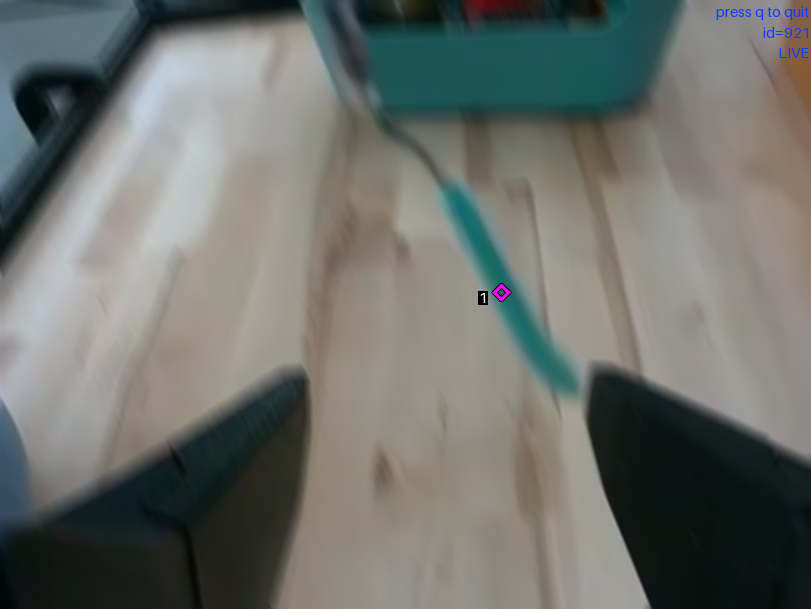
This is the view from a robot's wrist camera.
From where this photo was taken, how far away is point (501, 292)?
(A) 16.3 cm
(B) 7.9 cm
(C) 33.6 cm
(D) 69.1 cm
(C)
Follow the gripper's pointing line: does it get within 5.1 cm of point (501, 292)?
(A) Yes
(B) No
(B)
